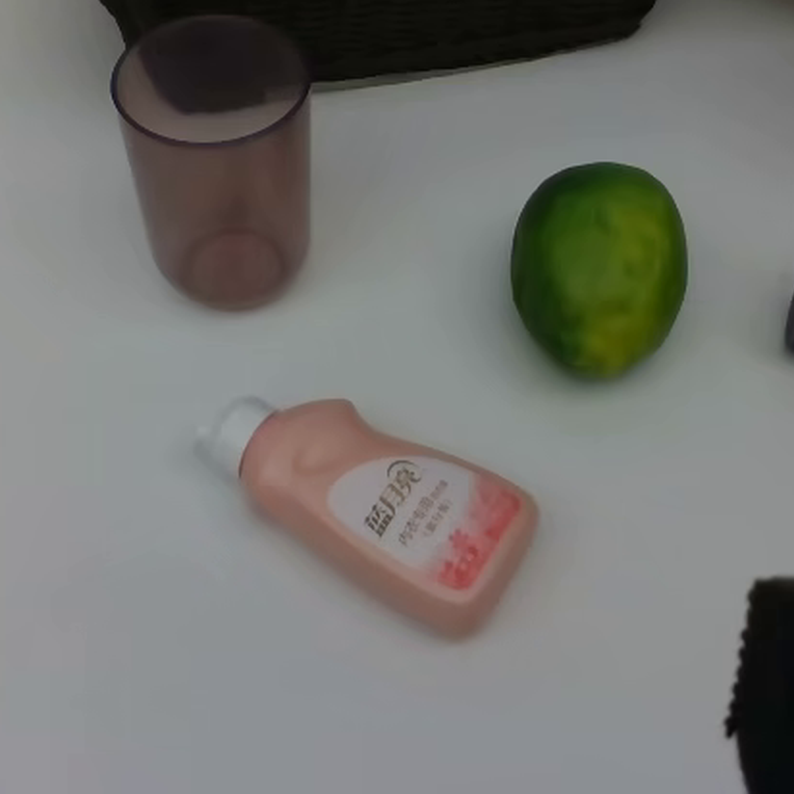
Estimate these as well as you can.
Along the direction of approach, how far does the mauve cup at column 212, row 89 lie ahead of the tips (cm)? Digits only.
33.4
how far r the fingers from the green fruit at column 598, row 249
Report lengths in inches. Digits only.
12.1
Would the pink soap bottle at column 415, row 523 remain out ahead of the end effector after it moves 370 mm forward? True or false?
false
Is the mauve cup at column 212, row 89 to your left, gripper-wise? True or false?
true
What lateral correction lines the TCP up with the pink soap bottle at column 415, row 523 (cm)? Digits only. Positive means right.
2.7
